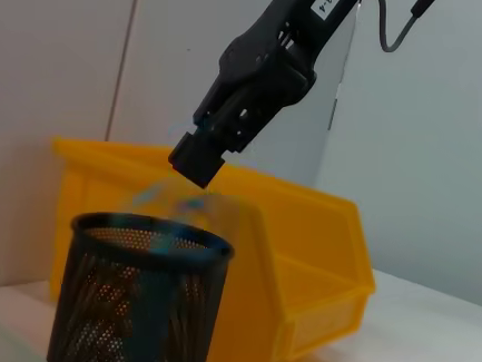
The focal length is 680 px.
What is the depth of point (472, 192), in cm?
90.3
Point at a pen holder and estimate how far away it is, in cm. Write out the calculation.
Pixel: (136, 351)
Edges: (53, 324), (208, 353)
Span in pixels = √((208 - 53)² + (353 - 324)²) = 158 px
True span ≈ 7.7 cm
Depth = focal length × true span / span in pixels = 680 × 7.7 / 158 = 33.1 cm
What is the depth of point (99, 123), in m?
0.556
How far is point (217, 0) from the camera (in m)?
0.647
